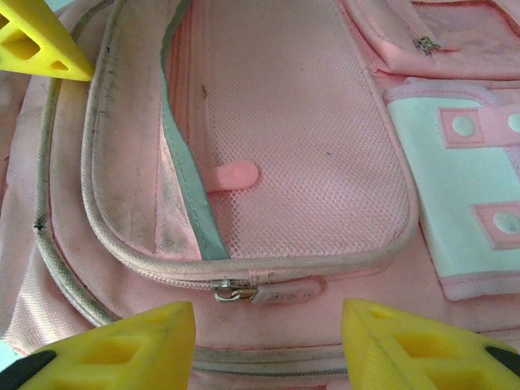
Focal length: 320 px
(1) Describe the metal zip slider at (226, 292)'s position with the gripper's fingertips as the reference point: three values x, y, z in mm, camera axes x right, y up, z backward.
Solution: (-15, -1, -28)
